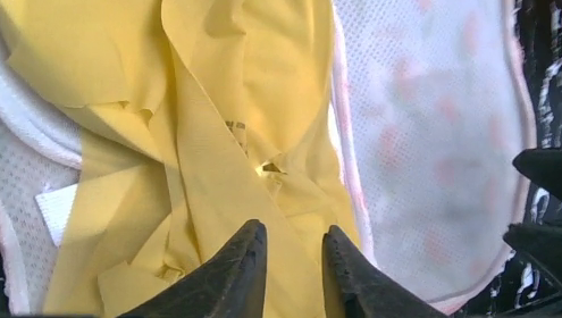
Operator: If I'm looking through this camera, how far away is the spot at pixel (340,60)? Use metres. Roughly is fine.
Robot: 0.26
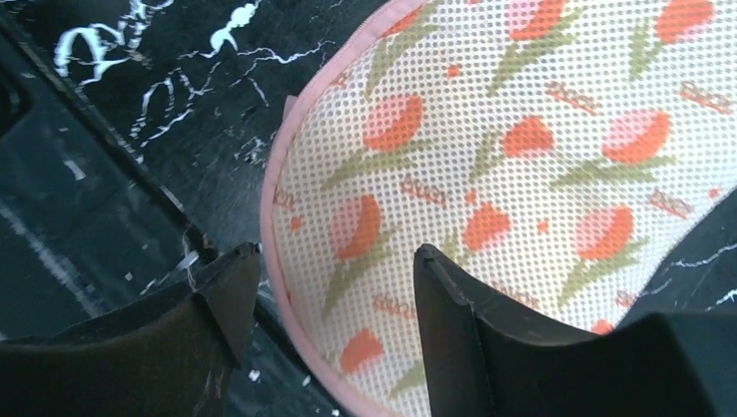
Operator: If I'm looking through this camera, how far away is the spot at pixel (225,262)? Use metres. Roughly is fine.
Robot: 0.12
